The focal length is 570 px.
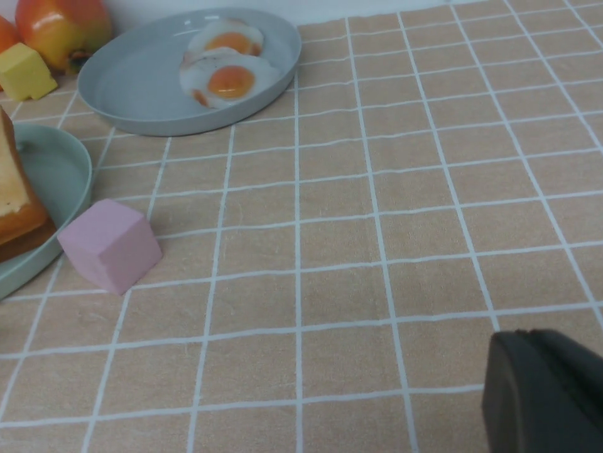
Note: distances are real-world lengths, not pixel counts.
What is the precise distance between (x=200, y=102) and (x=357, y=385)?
27.4cm

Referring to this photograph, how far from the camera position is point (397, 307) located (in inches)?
11.16

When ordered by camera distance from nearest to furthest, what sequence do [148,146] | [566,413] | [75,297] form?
[566,413] < [75,297] < [148,146]

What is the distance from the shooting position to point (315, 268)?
311 mm

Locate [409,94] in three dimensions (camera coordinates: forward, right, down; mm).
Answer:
(426, 80, -98)

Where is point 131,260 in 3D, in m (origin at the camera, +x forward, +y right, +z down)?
(0.314, -0.094, 0.019)

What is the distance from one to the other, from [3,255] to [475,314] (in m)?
0.269

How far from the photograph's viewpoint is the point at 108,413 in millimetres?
263

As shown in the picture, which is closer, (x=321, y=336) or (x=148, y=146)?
(x=321, y=336)

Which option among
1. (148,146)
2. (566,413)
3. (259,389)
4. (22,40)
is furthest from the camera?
(22,40)

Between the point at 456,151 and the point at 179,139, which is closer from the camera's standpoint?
the point at 456,151

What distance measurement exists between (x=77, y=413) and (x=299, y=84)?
0.298 meters

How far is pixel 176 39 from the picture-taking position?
0.528 metres

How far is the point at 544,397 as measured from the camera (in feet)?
0.291

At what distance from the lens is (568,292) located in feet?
0.901

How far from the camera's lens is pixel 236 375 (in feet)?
0.878

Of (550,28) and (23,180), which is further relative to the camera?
(550,28)

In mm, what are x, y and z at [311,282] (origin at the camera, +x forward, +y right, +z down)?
(303, 6, 30)

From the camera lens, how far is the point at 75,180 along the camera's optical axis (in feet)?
1.279

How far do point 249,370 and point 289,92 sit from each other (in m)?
0.253

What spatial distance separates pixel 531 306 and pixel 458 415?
0.226 feet

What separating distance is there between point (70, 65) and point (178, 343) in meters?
0.325

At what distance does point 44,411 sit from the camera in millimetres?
268
